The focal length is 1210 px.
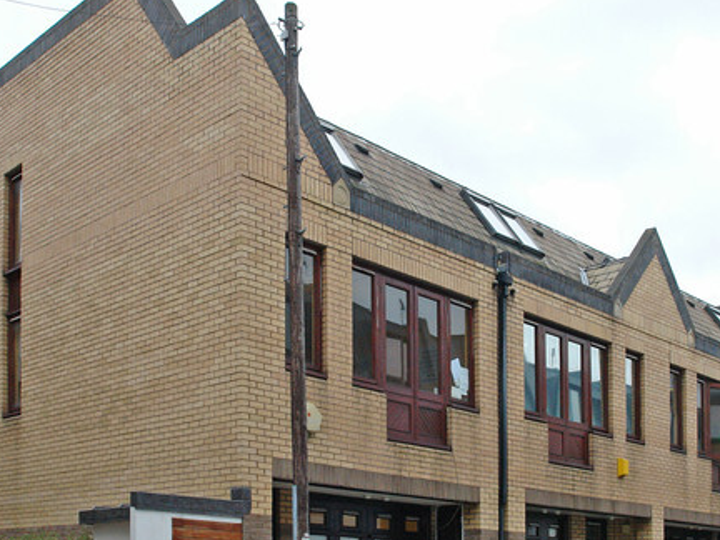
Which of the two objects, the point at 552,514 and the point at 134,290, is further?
the point at 552,514

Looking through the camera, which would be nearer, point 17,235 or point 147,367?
point 147,367

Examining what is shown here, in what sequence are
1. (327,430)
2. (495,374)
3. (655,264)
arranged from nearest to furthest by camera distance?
(327,430), (495,374), (655,264)

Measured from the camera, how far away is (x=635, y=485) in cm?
2255

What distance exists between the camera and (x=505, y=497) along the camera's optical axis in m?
18.5

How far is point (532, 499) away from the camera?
64.4ft

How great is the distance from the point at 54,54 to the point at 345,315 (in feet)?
21.8

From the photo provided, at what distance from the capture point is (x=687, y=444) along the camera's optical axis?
24.6m

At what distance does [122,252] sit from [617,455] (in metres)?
10.1

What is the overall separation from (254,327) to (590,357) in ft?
30.4

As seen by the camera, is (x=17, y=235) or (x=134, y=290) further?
(x=17, y=235)

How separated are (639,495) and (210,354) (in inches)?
427

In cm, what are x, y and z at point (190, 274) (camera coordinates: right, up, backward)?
(-214, -6, -1570)

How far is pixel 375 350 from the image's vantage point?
17.0 m

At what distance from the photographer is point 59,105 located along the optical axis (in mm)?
18955

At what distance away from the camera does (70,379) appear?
58.1 feet

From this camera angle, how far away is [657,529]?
2305 cm

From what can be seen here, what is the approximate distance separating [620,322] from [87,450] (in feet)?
34.6

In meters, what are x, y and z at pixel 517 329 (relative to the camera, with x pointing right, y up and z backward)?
(2.59, -0.97, -19.82)

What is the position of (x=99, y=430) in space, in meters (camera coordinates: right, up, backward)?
(-3.56, -2.21, -16.93)

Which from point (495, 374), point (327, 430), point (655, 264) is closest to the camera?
point (327, 430)

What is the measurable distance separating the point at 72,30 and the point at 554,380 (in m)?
9.74

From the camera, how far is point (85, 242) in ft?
58.5
